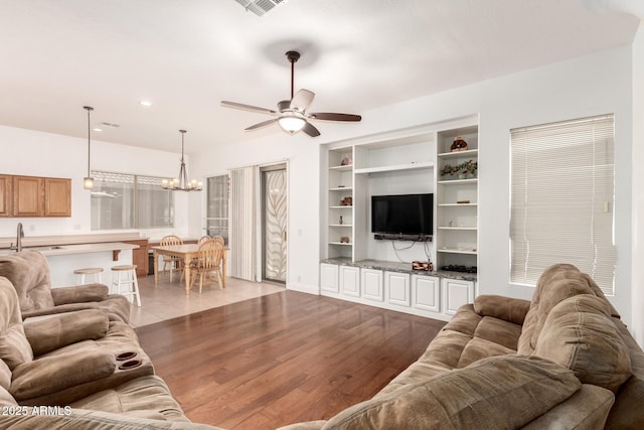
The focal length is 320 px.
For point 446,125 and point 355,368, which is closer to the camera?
point 355,368

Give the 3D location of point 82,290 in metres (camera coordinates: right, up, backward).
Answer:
(-2.25, -0.71, -2.99)

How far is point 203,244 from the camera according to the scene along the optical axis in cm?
565

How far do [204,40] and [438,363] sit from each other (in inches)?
127

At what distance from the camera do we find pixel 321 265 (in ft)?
17.9

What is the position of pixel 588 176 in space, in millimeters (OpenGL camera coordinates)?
(2710, 389, -3244)

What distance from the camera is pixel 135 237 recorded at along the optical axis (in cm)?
718

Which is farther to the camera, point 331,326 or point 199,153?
point 199,153

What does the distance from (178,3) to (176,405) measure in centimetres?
269

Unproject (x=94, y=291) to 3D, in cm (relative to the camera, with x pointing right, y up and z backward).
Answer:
(-215, -72, -301)

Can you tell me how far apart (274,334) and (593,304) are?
3.02m

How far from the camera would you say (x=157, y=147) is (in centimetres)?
752

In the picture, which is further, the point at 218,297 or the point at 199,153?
the point at 199,153

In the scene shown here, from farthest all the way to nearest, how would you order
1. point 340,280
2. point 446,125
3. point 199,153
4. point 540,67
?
point 199,153, point 340,280, point 446,125, point 540,67

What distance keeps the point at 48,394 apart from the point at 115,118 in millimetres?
5070

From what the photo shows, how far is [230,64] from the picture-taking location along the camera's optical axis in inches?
134

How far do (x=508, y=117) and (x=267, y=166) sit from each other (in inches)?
170

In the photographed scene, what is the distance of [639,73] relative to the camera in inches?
106

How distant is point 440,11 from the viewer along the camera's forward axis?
2.54m

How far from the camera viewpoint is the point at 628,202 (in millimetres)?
2967

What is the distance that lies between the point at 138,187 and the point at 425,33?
23.6ft

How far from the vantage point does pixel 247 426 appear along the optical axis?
2.07 meters

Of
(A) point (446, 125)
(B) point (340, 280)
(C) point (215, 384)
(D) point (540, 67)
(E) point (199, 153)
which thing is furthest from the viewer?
(E) point (199, 153)
